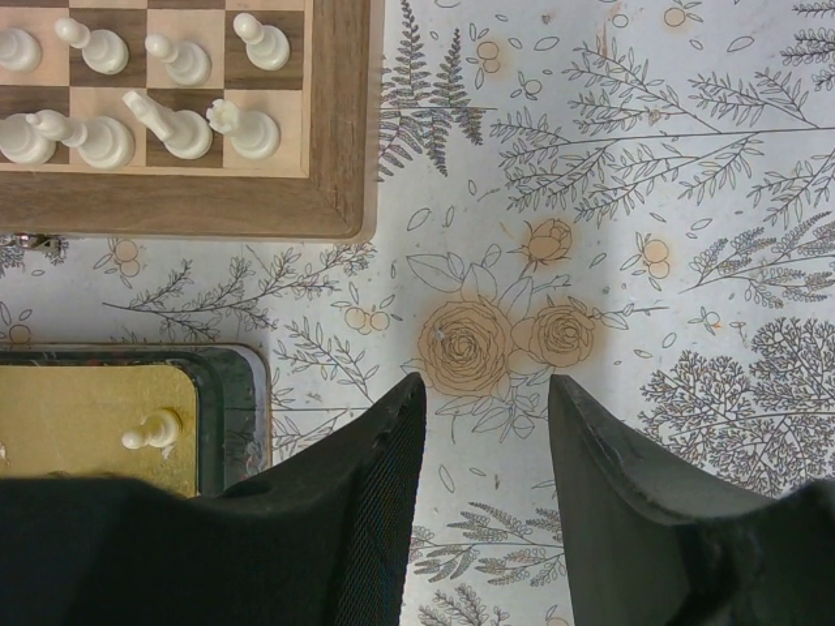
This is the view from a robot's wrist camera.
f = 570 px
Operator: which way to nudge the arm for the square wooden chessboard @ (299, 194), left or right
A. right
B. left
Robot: B. left
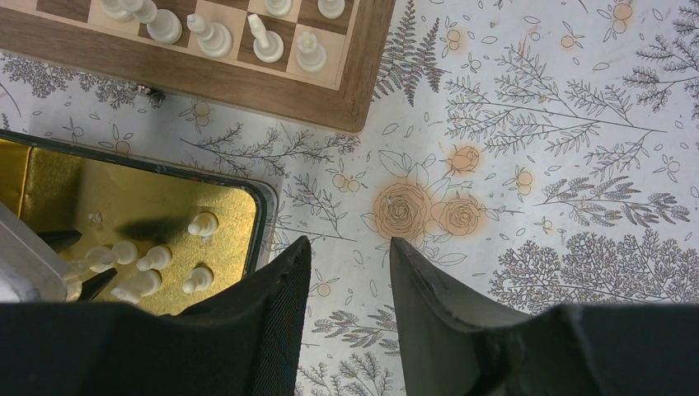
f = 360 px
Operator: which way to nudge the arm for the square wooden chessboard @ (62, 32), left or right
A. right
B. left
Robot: B. left
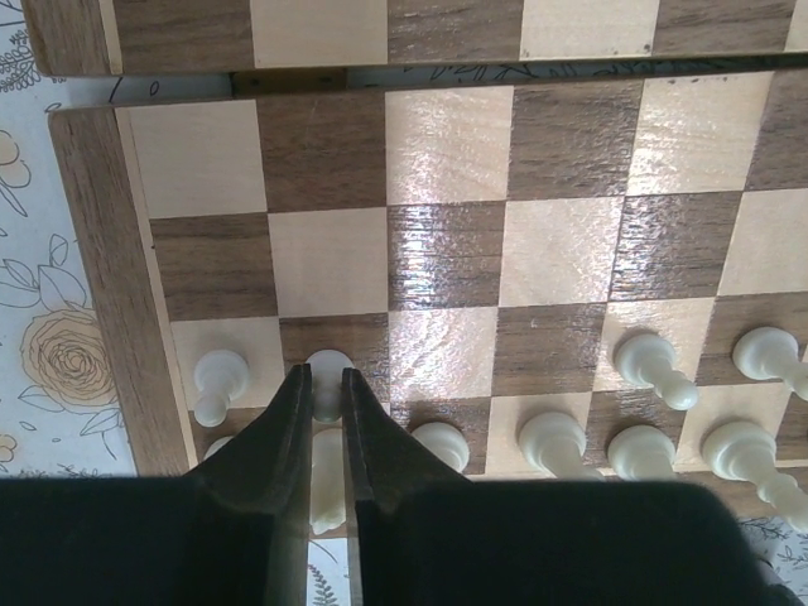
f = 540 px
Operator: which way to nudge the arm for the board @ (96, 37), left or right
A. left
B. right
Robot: A. left
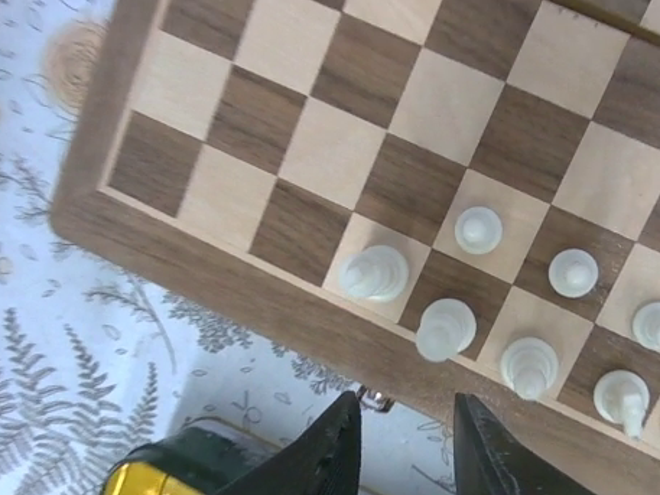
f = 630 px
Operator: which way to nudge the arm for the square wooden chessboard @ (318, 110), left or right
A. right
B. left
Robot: B. left
